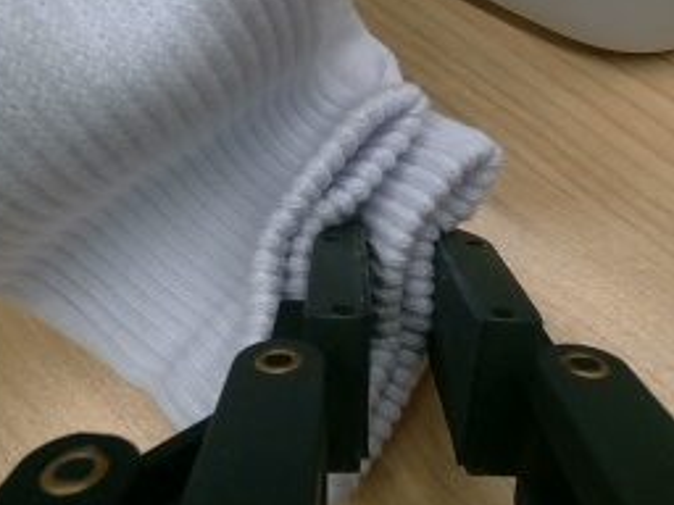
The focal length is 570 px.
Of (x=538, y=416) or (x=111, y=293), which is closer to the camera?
(x=538, y=416)

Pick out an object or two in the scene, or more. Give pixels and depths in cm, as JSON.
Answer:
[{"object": "ribbed cuff", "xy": [390, 198], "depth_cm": 9.8}]

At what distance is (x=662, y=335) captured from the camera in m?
0.110

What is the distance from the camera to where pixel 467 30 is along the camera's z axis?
152 mm

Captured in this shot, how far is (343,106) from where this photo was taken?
0.104m

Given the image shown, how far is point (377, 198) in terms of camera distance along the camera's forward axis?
3.90 inches

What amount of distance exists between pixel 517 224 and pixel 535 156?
1.9 cm

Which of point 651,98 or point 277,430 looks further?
point 651,98

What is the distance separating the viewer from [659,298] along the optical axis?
0.114m

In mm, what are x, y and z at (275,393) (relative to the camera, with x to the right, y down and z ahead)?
(-7, 16, 63)

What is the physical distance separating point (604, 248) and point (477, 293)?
0.186 ft

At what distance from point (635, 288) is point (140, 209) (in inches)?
3.82

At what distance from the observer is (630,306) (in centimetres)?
11.4

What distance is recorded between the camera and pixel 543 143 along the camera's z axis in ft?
0.438

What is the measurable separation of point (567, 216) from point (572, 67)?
4.4cm

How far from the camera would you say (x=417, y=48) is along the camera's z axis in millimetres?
152

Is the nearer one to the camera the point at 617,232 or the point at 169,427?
the point at 169,427

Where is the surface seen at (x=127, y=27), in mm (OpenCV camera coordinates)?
(-29, -32, 81)
